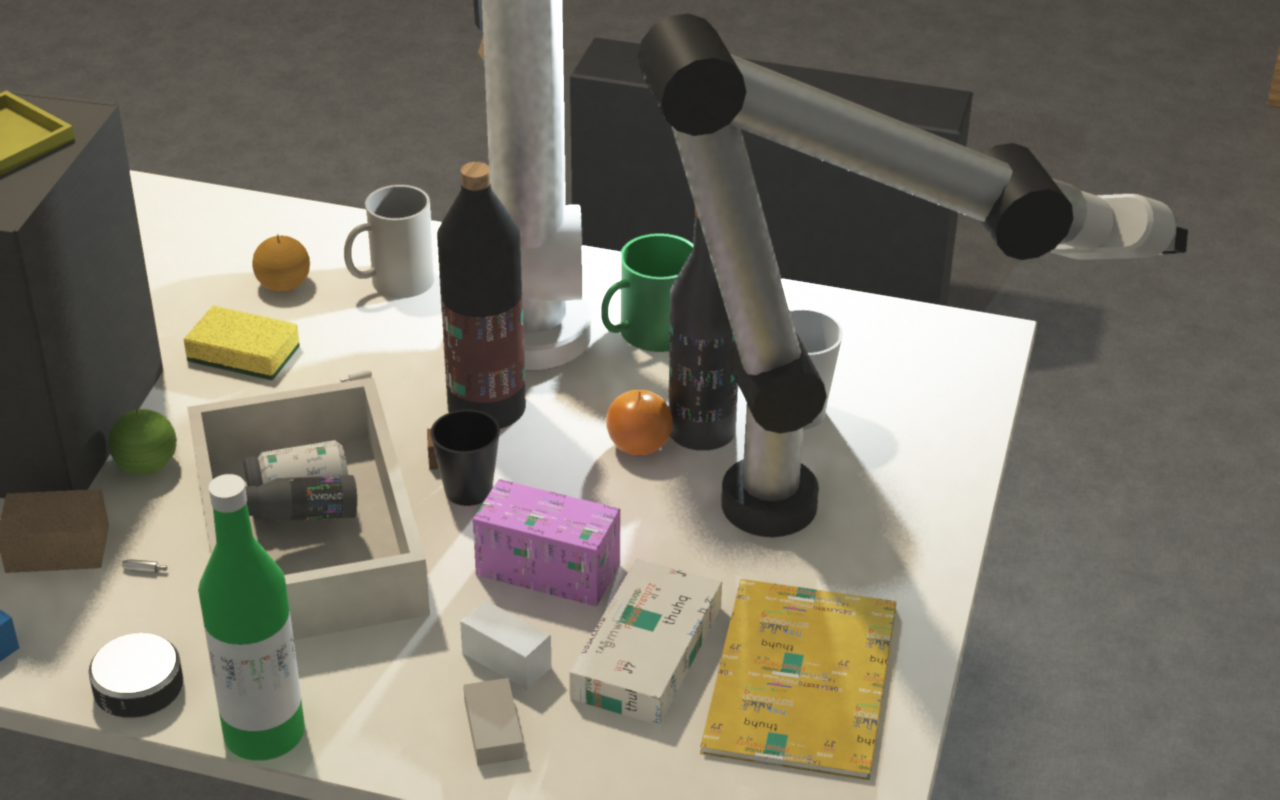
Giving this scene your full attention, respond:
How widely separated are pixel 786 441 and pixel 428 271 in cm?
59.1

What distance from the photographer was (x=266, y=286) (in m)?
2.469

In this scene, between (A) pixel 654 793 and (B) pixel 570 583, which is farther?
(B) pixel 570 583

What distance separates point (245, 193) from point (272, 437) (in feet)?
1.766

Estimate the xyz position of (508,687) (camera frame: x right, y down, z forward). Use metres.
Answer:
(-0.124, 0.271, 1.949)

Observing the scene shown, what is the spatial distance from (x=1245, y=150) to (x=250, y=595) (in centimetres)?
308.3

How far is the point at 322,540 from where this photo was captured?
2137 millimetres

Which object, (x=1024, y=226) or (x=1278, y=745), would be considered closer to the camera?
(x=1024, y=226)

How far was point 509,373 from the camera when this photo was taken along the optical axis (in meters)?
2.249

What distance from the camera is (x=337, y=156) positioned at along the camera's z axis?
14.046 ft

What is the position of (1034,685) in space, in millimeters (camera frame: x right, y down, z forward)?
(594, 430, 3112)

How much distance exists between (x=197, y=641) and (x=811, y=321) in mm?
747

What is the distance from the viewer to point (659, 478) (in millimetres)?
2223

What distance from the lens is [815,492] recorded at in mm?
2156

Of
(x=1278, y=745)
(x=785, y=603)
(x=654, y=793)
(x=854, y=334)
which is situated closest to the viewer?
(x=654, y=793)

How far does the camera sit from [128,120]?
4388 mm

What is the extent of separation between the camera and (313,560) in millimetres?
2113
